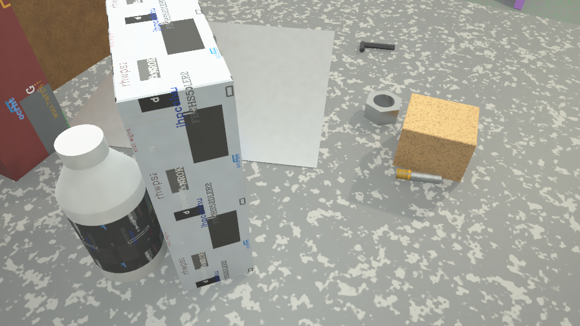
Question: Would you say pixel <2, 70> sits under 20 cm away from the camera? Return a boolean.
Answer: false

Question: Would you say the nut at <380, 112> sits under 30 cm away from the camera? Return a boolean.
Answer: false

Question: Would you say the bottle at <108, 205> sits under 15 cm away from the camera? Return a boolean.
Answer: false

